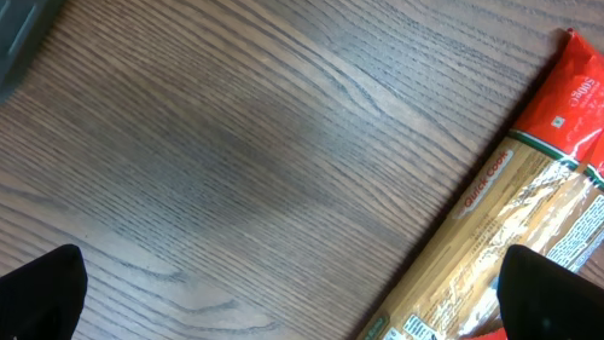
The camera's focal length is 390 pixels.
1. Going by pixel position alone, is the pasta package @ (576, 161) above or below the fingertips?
In the image, the pasta package @ (576, 161) is above the fingertips.
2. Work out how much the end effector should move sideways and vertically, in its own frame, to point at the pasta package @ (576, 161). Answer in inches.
The in-plane displacement from the gripper axis to the pasta package @ (576, 161) amounts to 6.4 in to the right and 1.6 in down.
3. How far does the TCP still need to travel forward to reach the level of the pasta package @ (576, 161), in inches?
The approach depth from the fingertips to the pasta package @ (576, 161) is about 4.6 in.
